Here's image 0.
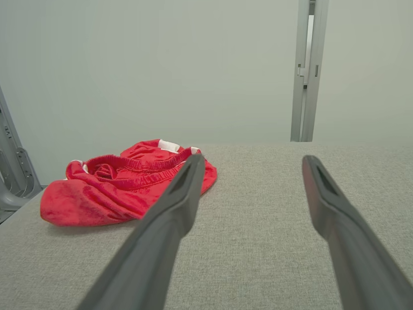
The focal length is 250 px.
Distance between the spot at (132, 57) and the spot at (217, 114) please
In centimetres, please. 31.8cm.
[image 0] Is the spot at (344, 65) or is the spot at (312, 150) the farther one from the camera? The spot at (344, 65).
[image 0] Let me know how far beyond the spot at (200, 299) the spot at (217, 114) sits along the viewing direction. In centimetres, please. 60.9cm.
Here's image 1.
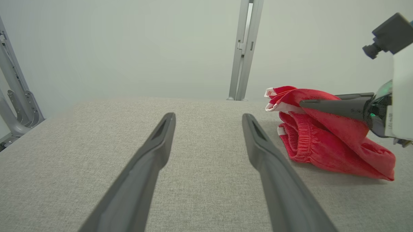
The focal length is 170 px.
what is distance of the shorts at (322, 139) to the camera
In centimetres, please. 24.3cm.
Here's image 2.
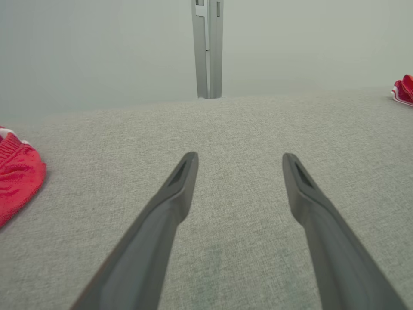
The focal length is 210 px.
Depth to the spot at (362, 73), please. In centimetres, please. 72.8cm.
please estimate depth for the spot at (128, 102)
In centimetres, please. 65.5cm.
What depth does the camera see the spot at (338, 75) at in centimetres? 71.3cm.
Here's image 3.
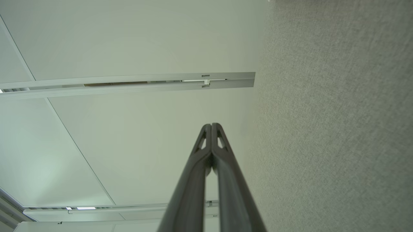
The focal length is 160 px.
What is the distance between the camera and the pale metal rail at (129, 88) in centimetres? 73.9cm.
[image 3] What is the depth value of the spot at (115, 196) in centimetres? 123.6cm.
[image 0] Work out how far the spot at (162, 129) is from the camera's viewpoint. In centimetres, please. 89.3cm.
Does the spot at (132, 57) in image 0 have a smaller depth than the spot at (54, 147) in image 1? No.
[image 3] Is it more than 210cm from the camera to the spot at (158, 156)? No.
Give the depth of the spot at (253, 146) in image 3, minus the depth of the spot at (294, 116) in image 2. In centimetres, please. 12.1cm.
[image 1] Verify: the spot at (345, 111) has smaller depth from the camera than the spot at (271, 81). Yes.
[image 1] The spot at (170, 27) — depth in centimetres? 64.8cm.
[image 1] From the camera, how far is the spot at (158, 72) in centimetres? 74.3cm.
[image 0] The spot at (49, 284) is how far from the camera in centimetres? 26.6cm.
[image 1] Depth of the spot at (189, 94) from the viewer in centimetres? 80.3cm.
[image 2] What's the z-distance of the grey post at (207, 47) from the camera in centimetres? 59.4cm.
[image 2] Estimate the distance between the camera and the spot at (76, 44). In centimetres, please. 54.4cm.
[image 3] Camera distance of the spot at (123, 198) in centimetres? 125.5cm.
